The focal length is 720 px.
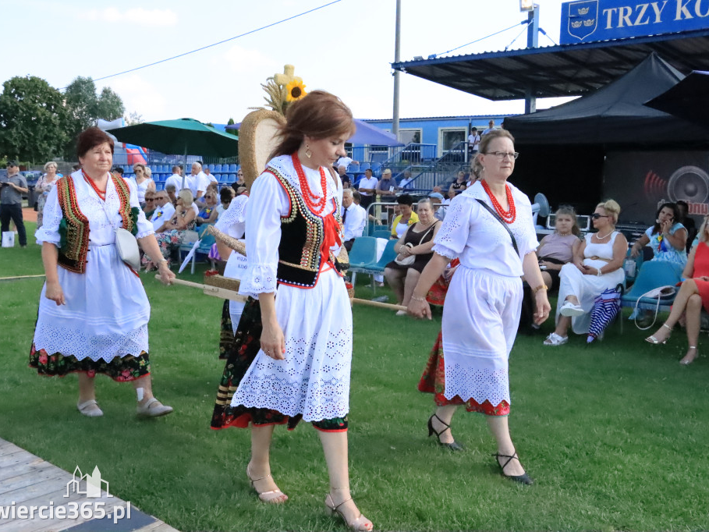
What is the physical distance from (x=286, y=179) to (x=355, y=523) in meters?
1.52

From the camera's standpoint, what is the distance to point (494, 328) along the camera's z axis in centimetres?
392

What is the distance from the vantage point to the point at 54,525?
3.13 m

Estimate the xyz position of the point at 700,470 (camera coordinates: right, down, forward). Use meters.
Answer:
(1.95, 1.16, 4.03)

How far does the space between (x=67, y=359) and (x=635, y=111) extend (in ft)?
28.3

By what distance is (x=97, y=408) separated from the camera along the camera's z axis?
15.6 ft

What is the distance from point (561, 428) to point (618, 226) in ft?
28.8

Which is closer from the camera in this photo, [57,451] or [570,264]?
[57,451]

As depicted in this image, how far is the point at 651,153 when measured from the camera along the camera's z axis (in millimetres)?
15969

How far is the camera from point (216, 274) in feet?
13.9

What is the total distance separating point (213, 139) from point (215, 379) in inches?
380

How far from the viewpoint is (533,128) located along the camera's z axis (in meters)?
11.1

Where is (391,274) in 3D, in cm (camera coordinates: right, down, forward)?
(47, 11, 908)

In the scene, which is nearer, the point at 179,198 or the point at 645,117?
the point at 645,117

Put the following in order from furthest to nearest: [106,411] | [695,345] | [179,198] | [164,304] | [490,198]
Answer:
[179,198], [164,304], [695,345], [106,411], [490,198]

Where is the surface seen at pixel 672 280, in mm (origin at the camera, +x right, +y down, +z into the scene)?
(3370, 153, 7558)

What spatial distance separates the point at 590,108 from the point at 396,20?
36.0ft

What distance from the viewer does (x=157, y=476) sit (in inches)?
146

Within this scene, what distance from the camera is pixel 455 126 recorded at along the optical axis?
29299 mm

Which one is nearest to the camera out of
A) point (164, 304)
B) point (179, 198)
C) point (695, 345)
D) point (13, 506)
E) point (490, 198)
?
point (13, 506)

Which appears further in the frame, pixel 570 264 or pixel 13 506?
pixel 570 264

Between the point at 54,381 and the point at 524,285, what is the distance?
4.96 meters

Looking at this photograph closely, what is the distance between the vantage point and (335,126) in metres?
3.02
